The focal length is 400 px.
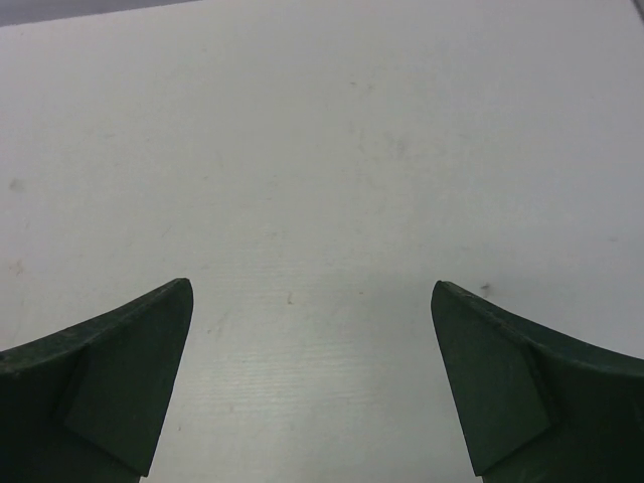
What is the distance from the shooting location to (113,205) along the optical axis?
366mm

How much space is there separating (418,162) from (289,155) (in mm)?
115

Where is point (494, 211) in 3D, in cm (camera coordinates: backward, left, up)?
(-31.0, -13.7, 2.2)

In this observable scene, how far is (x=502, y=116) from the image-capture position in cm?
34.9

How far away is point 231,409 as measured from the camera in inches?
10.77

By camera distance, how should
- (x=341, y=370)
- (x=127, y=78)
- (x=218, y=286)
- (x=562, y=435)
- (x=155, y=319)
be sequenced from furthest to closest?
(x=127, y=78) → (x=218, y=286) → (x=341, y=370) → (x=155, y=319) → (x=562, y=435)

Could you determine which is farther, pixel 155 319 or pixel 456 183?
pixel 456 183

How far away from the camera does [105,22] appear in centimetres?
49.6

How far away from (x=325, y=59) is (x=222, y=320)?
283 millimetres

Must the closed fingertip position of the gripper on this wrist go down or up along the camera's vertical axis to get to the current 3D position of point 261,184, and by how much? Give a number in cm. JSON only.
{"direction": "up", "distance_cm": 6.8}

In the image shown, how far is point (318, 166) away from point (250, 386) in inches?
7.49

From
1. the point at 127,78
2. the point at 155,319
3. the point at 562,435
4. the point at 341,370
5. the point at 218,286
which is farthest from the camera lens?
the point at 127,78

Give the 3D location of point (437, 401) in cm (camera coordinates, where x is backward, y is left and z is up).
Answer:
(-25.8, -7.7, -10.6)

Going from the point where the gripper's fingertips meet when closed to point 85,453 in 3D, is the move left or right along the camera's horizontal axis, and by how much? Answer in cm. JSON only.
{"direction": "left", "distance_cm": 4.5}

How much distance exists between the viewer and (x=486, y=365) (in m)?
0.10

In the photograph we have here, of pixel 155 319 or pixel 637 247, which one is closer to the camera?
pixel 155 319

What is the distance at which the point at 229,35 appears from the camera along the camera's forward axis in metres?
0.45

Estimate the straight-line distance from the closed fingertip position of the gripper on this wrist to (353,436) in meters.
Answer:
0.15

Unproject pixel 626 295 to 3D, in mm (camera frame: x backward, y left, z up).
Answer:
(-270, -211, -38)

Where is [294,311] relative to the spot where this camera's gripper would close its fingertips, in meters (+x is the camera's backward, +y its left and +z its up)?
(-0.149, 0.016, -0.035)

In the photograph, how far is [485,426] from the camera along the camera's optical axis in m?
0.10

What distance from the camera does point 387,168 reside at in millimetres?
342

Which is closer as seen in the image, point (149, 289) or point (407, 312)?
point (407, 312)

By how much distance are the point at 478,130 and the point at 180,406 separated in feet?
1.07

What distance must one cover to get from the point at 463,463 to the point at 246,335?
0.17 metres

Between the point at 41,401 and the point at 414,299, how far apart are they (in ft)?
0.82

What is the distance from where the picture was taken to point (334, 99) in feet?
1.26
